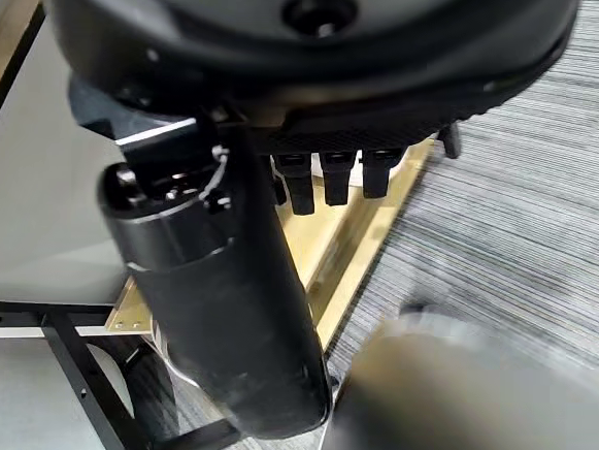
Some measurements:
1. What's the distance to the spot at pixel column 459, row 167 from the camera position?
I'd estimate 602 mm.
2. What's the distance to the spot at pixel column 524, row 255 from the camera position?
I'd estimate 521 mm.
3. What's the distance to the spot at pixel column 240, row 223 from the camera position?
I'd estimate 61 mm.
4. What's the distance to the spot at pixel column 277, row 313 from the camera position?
I'd estimate 74 mm.
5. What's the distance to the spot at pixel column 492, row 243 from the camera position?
I'd estimate 545 mm.
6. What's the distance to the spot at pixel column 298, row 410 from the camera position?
I'd estimate 91 mm.
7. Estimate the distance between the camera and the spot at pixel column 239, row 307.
Its depth is about 67 mm.
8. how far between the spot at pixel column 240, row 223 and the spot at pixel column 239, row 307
About 19 mm, straight-line.
